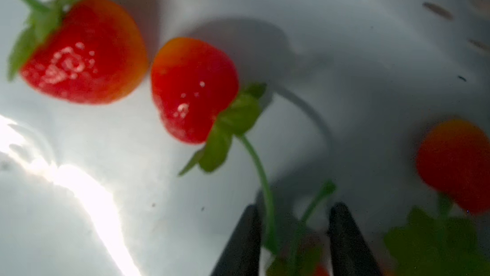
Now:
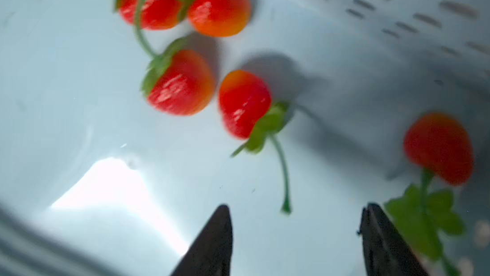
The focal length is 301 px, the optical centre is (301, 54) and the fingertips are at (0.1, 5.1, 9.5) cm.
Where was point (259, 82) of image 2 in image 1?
[221, 58]
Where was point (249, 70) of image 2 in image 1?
[206, 38]
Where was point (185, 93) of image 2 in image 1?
[92, 73]
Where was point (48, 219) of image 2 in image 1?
out of view
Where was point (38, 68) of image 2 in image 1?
out of view
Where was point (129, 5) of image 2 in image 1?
out of view
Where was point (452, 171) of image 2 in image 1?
[473, 199]
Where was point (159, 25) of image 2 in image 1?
out of view
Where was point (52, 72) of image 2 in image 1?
out of view
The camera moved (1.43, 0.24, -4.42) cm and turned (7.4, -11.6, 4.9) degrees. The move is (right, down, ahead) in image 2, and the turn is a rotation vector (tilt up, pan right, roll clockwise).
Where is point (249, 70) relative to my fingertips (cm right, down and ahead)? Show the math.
In image 1: (206, 38)
Lens distortion: small
With the camera's turn undone = (206, 38) rotated by (-7.4, 11.6, -4.9) degrees = (270, 82)
Shift in x = 270 - 249 = 21 px
Pixels from centre = 270 - 301 = -31 px
Depth = (focal length · move right - pixels from centre · move ahead) / shift = (301 · 1.43 - (-31) · (-4.42)) / 21 = (430.43 - 137.02) / 21 = 293.41 / 21 = 14.0 cm
Right of the camera = (x - centre x) · depth / focal length = (249 - 301) · 14.0 / 301 = -2.4 cm
Down from the camera = (y - centre y) · depth / focal length = (70 - 54) · 14.0 / 301 = 0.7 cm
Offset = (right, down, depth) - fingertips = (-2.4, 0.7, 14.0) - (0.1, 5.1, 9.5) = (-2.5, -4.4, 4.5) cm
Is that point where the fingertips would close? no
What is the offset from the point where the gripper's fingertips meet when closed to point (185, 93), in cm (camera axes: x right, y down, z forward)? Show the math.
In image 1: (92, 73)
Lens distortion: small
With the camera's turn undone = (92, 73) rotated by (-7.4, 11.6, -4.9) degrees = (173, 122)
Shift in y = 122 - 93 = 29 px
Pixels from centre = 122 - 54 = 68 px
Depth = (focal length · move down - pixels from centre · move ahead) / shift = (301 · 0.24 - 68 · (-4.42)) / 29 = (72.24 - (-300.56)) / 29 = 372.8 / 29 = 12.9 cm
Right of the camera = (x - centre x) · depth / focal length = (185 - 301) · 12.9 / 301 = -5.0 cm
Down from the camera = (y - centre y) · depth / focal length = (93 - 54) · 12.9 / 301 = 1.7 cm
Offset = (right, down, depth) - fingertips = (-5.0, 1.7, 12.9) - (0.1, 5.1, 9.5) = (-5.1, -3.4, 3.4) cm
Is that point where the fingertips would close? no
